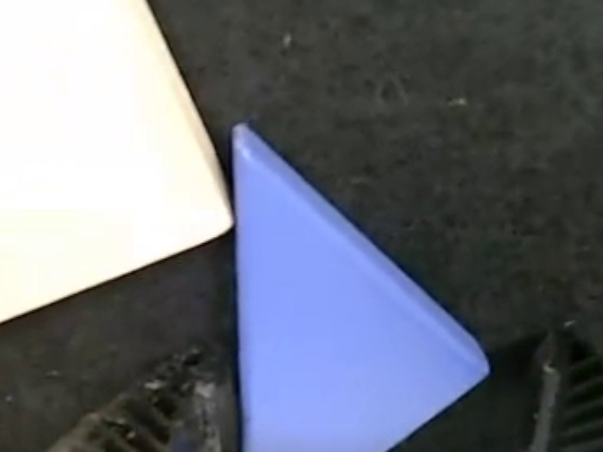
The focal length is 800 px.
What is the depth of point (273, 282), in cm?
10.9
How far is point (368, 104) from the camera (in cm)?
10.6
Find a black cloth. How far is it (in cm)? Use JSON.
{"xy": [561, 64], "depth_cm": 10.6}
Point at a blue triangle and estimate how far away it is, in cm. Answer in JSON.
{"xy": [350, 357], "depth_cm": 11.3}
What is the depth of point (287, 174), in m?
0.11
